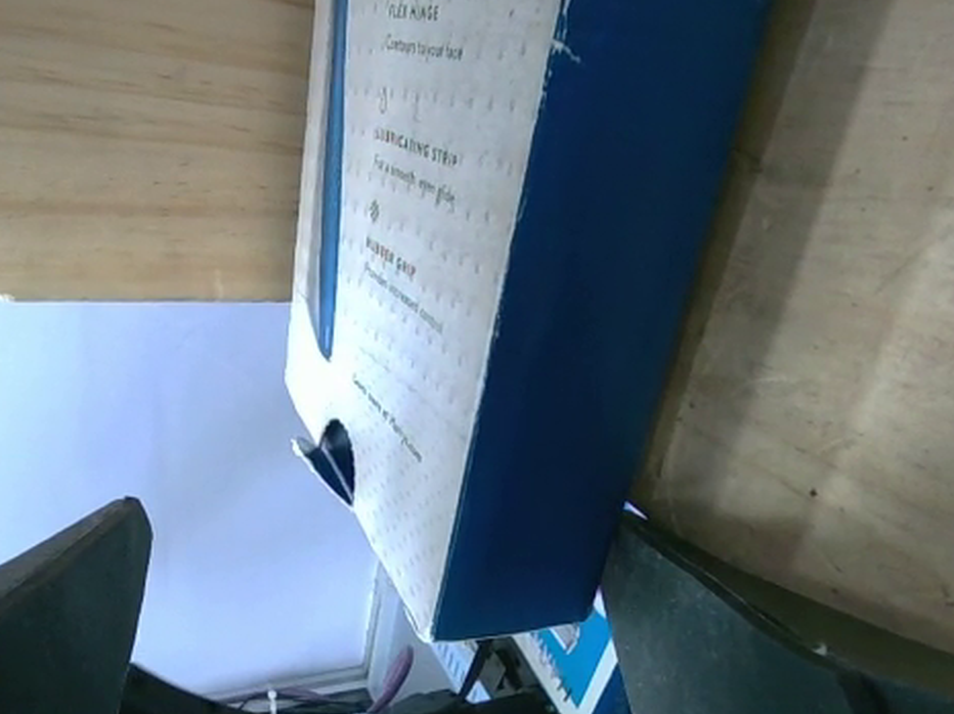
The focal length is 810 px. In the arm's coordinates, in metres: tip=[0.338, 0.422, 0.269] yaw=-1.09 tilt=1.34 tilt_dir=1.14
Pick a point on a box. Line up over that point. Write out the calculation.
Box: pixel (533, 80)
Going straight down, the gripper lands at: (376, 521)
Offset right in the image ~ 0.060 m
Offset up in the image ~ 0.058 m
Image right, in the arm's axes = (cos(yaw), sin(yaw)) = (cos(-1.09), sin(-1.09)) = (0.462, -0.887)
Image up, in the arm's axes = (-sin(yaw), cos(yaw)) = (0.887, 0.462)
Move = offset right * image right + offset up * image up = 0.060 * (0.462, -0.887) + 0.058 * (0.887, 0.462) = (0.079, -0.026) m
Goal = tip + move = (0.338, 0.422) + (0.079, -0.026) = (0.417, 0.396) m
Distance to move = sqrt(0.079**2 + (-0.026)**2) = 0.083 m
Lined up already (within 0.02 m)? 0.083 >= 0.02, so no
